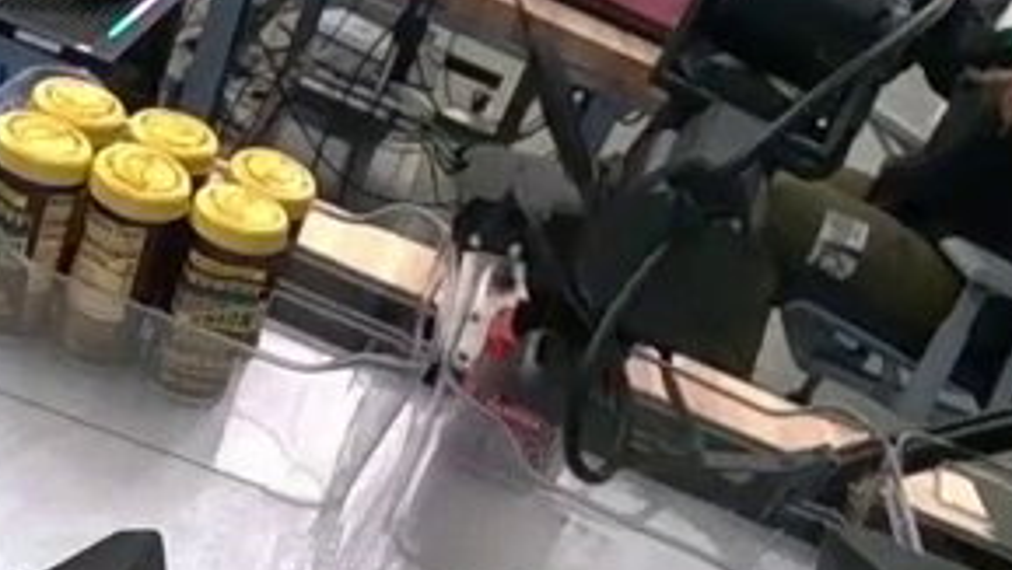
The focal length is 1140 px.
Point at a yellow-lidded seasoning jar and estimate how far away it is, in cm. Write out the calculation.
Position in the image: (138, 183)
Edge pixels: (99, 362), (149, 148)
Size in the image = sqrt((149 - 99)**2 + (362 - 148)**2) = 220 px
True size ~ 11.3 cm
Distance from the camera = focal length * true size / size in the image = 1140 * 11.3 / 220 = 58.6 cm
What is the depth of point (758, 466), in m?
0.716
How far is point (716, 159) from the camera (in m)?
0.400
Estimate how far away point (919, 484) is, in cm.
76.4
